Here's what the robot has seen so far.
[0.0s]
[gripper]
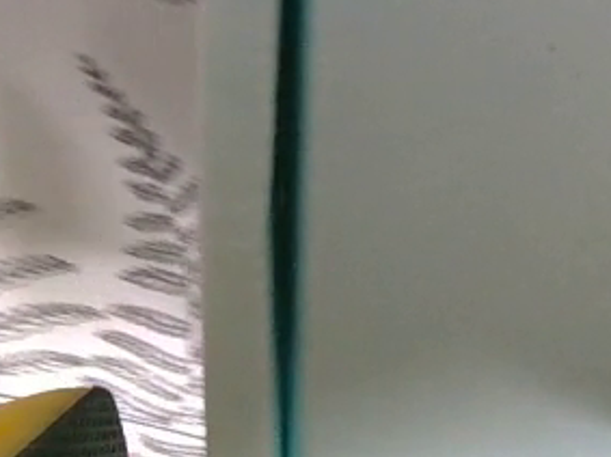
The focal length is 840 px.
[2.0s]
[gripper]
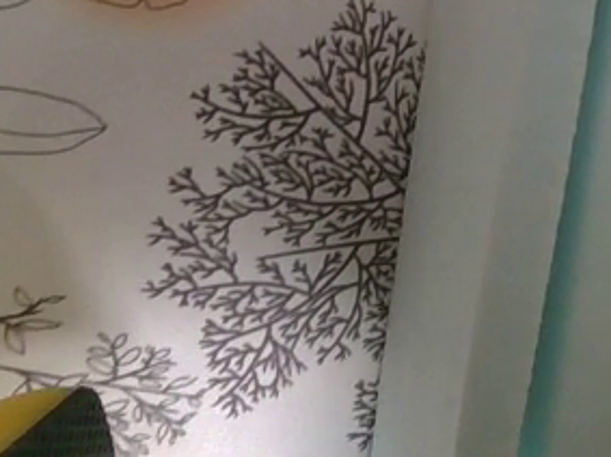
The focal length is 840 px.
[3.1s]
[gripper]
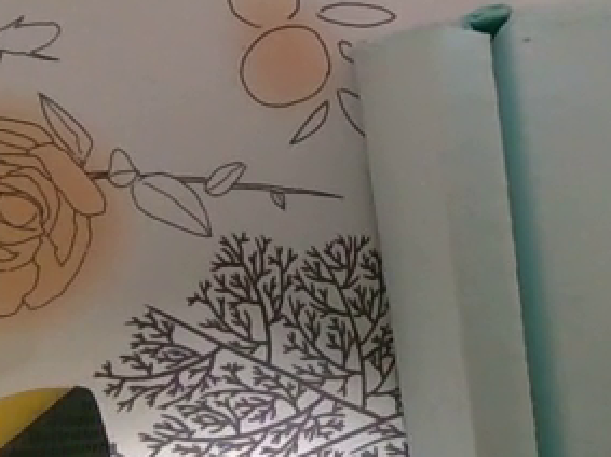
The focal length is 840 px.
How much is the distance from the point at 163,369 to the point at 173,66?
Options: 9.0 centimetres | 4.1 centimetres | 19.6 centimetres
4.1 centimetres
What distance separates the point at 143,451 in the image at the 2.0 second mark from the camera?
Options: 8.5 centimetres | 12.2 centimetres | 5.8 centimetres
12.2 centimetres
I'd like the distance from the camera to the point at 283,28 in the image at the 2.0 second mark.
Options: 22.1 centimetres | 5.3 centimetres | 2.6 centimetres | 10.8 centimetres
10.8 centimetres
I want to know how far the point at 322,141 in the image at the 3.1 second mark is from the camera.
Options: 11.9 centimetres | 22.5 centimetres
11.9 centimetres
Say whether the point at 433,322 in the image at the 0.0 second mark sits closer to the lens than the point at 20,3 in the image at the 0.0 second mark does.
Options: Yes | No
Yes
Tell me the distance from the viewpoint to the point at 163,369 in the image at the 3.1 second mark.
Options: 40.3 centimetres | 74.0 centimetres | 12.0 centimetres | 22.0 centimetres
12.0 centimetres
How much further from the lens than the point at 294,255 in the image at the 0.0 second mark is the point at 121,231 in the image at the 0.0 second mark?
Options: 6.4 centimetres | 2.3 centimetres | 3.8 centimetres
3.8 centimetres
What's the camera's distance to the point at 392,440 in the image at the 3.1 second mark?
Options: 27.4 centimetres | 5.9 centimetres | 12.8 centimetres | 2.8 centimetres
12.8 centimetres
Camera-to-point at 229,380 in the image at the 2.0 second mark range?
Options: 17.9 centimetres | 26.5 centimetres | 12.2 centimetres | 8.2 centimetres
12.2 centimetres
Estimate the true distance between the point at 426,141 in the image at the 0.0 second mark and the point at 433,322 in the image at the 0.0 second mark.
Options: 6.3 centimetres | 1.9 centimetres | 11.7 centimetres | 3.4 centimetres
1.9 centimetres
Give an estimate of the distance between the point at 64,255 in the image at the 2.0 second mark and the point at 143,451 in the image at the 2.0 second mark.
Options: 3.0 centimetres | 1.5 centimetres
3.0 centimetres
